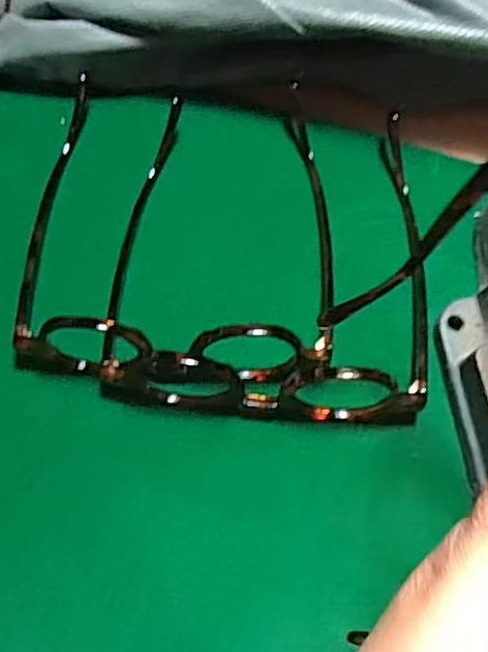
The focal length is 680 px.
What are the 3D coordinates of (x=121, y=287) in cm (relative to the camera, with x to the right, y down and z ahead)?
(-5.7, -1.8, 31.8)

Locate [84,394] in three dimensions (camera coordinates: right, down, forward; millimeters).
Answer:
(-72, 31, 306)

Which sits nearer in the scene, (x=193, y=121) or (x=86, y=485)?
(x=86, y=485)

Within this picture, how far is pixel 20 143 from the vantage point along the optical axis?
350mm

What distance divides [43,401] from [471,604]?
226 millimetres

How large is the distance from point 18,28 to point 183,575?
0.895ft

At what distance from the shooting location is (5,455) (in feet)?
0.982

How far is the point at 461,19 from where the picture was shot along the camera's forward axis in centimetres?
30.8

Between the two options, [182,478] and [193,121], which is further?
[193,121]

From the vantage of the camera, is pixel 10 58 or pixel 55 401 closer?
pixel 55 401

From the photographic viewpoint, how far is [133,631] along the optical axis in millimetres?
275

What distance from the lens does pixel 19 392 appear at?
12.04 inches

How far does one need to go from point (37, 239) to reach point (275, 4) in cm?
15.5

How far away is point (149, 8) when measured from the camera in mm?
318

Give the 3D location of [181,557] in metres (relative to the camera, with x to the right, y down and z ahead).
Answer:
(-0.026, 0.096, 0.287)

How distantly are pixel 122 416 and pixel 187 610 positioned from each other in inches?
3.32

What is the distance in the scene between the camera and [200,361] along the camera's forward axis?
28.6 centimetres

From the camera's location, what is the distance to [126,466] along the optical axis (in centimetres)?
30.0

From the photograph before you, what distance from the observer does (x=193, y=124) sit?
13.85 inches

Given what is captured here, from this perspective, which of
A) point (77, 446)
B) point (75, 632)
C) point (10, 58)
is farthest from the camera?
point (10, 58)

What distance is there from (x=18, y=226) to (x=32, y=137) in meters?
0.051

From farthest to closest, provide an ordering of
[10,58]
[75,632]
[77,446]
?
[10,58] > [77,446] > [75,632]

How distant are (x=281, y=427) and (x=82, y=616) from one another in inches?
4.37
